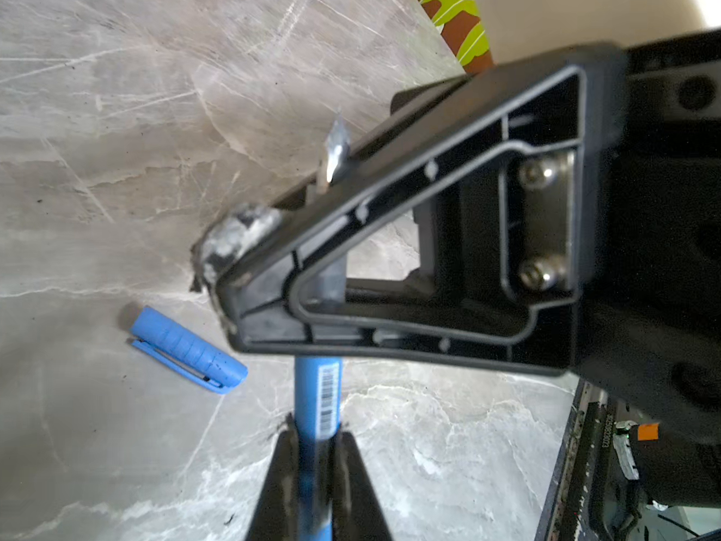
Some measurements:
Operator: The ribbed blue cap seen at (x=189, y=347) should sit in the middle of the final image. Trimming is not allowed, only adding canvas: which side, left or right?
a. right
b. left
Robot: b. left
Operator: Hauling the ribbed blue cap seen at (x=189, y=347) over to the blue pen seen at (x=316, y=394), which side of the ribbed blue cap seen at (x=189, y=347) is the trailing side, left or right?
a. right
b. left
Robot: b. left
